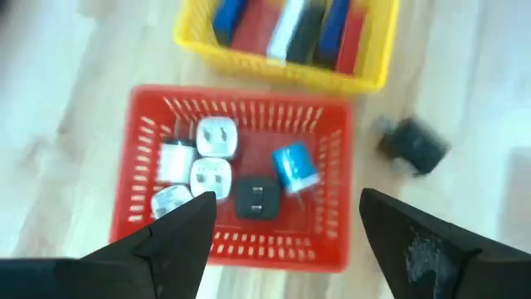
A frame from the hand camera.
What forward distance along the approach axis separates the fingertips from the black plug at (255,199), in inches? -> 2.7 in more.
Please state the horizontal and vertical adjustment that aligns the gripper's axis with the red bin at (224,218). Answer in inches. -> The alignment correction needed for the red bin at (224,218) in the gripper frame is 1.8 in left and 2.9 in down.
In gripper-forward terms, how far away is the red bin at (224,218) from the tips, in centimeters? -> Around 9.5 cm forward.
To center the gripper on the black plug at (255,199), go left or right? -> That's left.
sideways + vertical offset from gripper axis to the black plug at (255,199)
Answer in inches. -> Move the gripper 0.7 in left and 1.6 in down.
